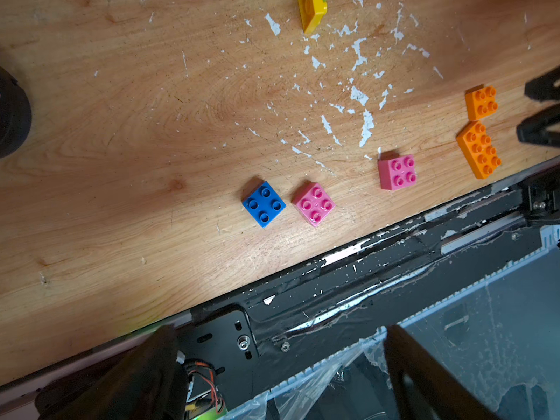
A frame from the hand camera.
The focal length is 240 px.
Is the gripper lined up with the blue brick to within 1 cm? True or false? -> false
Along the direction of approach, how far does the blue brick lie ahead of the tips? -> 14.2 cm
